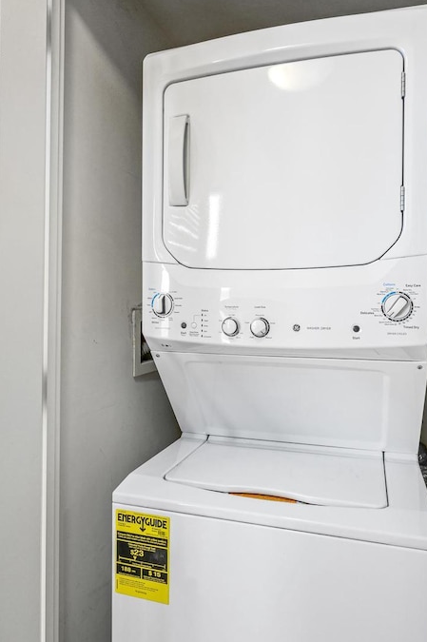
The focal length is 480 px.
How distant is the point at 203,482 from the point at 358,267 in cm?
64

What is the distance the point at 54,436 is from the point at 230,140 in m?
0.88

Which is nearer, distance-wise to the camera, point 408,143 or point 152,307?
point 408,143

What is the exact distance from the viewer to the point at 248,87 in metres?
1.26

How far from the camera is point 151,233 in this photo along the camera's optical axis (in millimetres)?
1365

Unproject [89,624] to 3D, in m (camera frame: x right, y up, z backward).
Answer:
(-0.37, -0.91, -1.46)

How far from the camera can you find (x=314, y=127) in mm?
1191

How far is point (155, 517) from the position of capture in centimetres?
114

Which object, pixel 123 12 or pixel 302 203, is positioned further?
pixel 123 12

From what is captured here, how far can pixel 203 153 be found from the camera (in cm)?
131

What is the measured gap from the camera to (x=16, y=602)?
3.37ft

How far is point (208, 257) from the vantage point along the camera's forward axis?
1298mm

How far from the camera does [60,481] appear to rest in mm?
1310

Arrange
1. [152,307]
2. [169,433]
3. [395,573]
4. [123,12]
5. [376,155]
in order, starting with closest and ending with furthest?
[395,573], [376,155], [152,307], [123,12], [169,433]

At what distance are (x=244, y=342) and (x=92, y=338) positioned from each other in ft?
1.59

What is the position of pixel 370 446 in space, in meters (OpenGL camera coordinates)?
(0.44, -0.35, -1.34)

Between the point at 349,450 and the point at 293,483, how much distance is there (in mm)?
286

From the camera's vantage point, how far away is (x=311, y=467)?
4.13 feet

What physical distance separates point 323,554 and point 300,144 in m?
0.95

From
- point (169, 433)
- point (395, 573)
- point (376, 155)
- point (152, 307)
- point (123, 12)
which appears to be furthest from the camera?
point (169, 433)

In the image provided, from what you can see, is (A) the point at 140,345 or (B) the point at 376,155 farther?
(A) the point at 140,345

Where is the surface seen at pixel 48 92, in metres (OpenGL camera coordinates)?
(-0.40, 0.55, -1.17)

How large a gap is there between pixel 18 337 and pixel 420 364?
93cm
